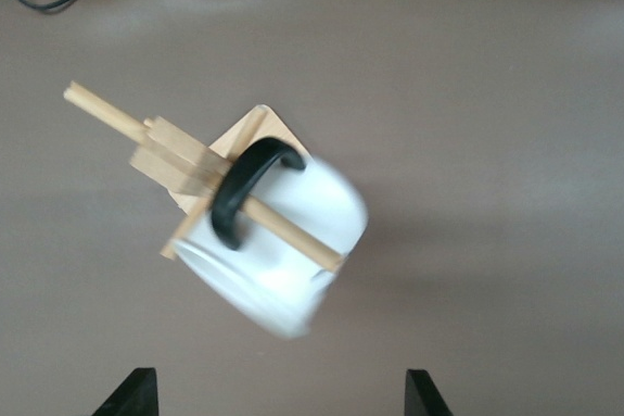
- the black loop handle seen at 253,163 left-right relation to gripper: Left
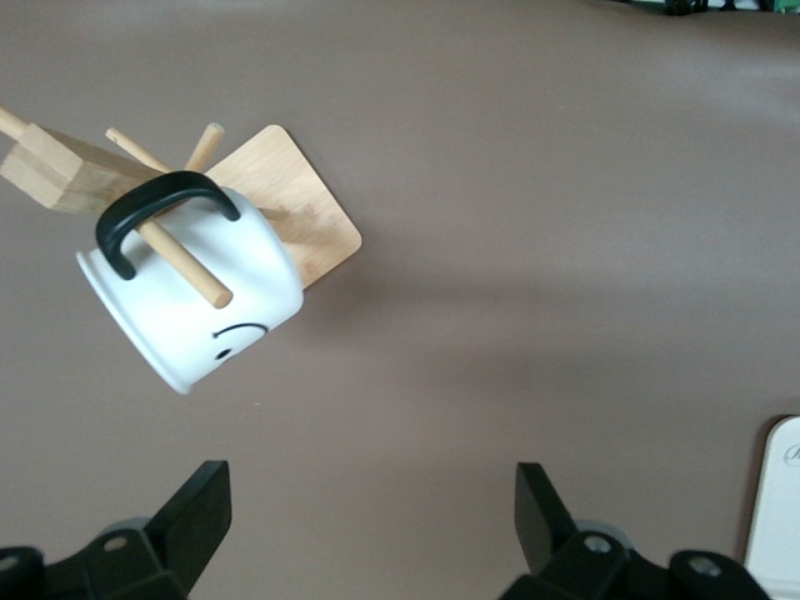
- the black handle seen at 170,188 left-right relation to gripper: Left
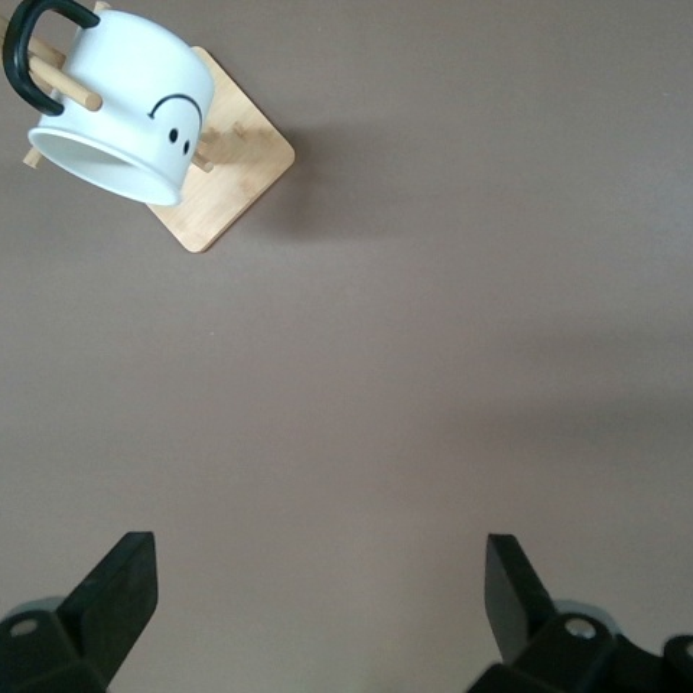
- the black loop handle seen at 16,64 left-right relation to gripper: Left
